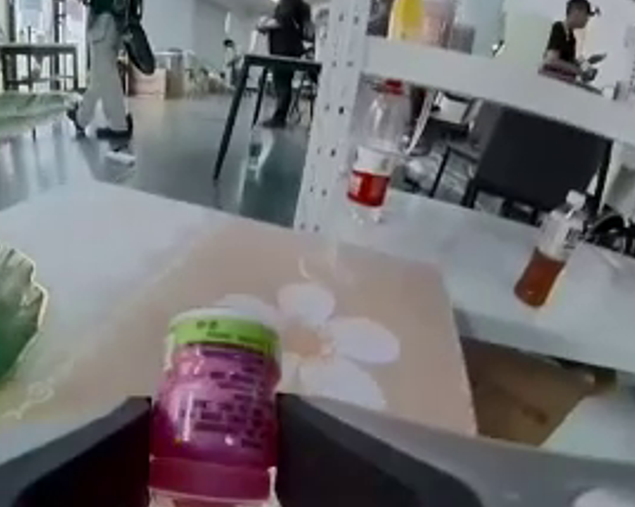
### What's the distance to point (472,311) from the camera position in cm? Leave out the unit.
62.9

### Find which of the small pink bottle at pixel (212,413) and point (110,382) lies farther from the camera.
point (110,382)

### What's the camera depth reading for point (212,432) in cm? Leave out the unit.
8.6

